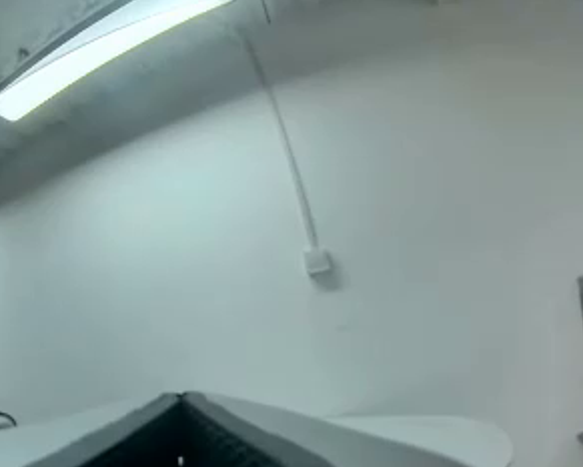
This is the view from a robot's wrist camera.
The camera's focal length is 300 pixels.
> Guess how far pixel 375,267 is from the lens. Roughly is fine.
About 113 cm
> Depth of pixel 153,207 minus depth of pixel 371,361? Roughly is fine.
About 20 cm
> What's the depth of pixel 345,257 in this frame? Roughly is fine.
About 115 cm
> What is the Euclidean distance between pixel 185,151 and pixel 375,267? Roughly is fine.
About 94 cm
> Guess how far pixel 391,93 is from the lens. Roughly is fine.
About 125 cm
